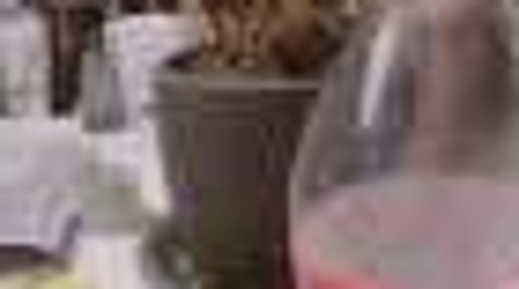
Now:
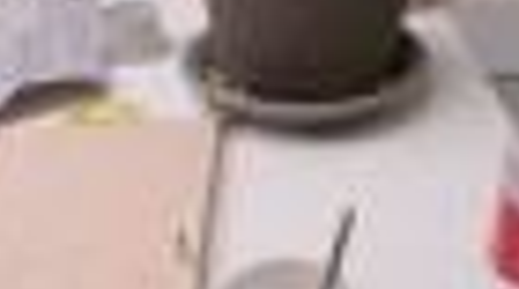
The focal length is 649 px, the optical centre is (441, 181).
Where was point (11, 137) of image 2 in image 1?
out of view
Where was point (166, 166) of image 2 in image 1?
out of view
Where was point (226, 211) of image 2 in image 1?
out of view
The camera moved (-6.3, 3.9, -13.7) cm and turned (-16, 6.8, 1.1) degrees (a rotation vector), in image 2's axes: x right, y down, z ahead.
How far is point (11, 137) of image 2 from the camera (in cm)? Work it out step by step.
In image 1: out of view, so can't triangulate
Estimated depth ≈ 57.0 cm
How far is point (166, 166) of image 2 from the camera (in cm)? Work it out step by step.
In image 1: out of view, so can't triangulate
Estimated depth ≈ 55.6 cm
